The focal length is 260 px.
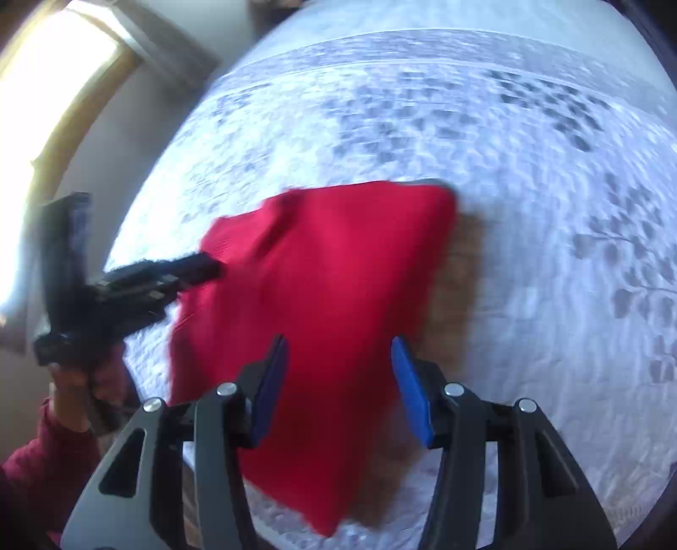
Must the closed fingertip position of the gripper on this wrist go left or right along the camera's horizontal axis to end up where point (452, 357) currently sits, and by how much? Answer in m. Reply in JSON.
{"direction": "right", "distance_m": 0.082}

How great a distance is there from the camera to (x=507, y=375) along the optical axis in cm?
15.1

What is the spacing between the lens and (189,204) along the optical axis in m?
0.377

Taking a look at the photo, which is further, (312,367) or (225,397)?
(312,367)

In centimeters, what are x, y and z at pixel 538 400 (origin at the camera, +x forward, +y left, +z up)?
(13.3, -14.7, -9.0)

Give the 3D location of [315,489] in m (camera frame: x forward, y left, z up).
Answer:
(0.139, 0.017, -0.150)

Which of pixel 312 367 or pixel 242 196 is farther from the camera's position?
pixel 242 196

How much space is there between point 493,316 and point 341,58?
1.646 feet

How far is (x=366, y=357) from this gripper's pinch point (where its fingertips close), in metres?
0.032

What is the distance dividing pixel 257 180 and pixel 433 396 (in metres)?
0.338

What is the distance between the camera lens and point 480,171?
211 millimetres

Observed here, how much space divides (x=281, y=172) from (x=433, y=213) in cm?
22.0

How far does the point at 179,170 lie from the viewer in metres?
0.450

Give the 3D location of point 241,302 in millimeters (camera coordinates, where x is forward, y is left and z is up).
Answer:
(218, 86, -21)

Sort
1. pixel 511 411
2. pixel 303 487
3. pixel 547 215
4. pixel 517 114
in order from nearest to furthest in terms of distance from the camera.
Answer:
pixel 511 411 < pixel 303 487 < pixel 547 215 < pixel 517 114

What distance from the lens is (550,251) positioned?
0.531 feet

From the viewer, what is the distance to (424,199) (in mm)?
179

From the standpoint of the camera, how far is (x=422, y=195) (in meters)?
0.182

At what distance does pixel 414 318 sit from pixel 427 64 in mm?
384

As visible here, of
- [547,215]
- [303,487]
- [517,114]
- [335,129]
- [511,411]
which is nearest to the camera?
[511,411]

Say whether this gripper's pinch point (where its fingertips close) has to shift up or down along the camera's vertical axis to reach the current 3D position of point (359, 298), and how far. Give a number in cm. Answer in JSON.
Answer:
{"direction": "up", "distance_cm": 2.3}

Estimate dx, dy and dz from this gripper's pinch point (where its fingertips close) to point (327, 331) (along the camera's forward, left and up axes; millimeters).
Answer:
(38, 9, 1)

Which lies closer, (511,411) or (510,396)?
(511,411)

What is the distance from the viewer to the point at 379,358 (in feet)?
0.513

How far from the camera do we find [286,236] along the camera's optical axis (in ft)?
0.739

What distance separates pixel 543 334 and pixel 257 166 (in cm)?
39.1
